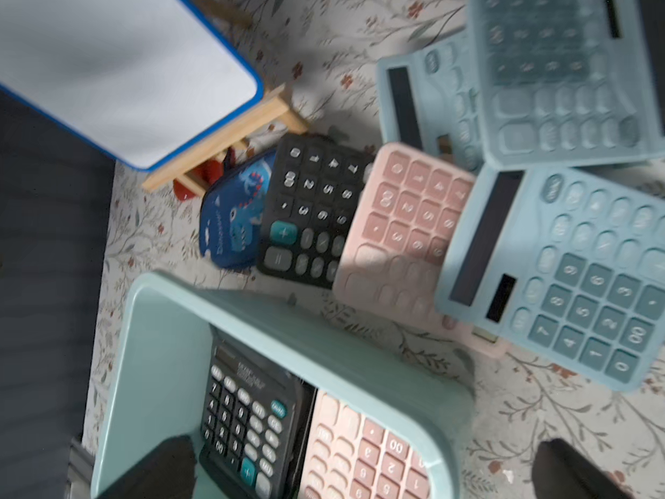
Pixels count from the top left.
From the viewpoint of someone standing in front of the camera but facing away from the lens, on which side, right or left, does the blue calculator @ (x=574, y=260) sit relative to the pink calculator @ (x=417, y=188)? right
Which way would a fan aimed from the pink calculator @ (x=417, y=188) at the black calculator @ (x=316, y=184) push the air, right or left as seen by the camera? left
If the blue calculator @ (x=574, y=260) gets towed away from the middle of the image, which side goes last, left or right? left
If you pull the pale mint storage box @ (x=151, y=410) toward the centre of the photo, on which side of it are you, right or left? right
